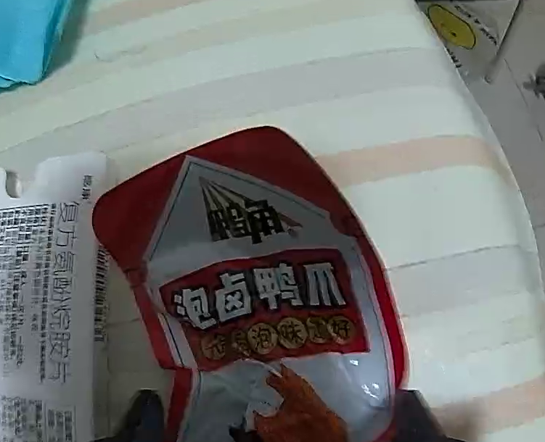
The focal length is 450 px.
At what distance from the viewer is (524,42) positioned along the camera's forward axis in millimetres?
974

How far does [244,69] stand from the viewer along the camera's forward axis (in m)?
0.145

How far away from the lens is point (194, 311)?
115 millimetres

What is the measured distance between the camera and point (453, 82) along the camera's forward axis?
0.464ft

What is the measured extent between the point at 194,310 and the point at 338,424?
0.048 m

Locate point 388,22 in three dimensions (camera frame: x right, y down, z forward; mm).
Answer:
(41, -73, 147)

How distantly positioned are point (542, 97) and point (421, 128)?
1051mm

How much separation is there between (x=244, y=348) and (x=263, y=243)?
0.090 feet

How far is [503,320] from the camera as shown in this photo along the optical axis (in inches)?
4.66

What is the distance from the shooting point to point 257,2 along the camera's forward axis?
0.153 m

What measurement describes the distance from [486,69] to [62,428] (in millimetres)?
1057

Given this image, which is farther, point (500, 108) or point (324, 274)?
point (500, 108)

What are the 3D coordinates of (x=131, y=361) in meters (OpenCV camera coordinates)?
(-0.042, 0.041, 0.122)

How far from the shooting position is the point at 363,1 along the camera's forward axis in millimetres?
151

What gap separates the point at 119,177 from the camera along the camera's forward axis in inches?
5.40

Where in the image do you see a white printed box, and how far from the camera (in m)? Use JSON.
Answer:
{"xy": [19, 327], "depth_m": 0.122}

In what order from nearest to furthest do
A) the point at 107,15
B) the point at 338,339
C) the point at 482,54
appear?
1. the point at 338,339
2. the point at 107,15
3. the point at 482,54

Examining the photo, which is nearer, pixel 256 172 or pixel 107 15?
pixel 256 172
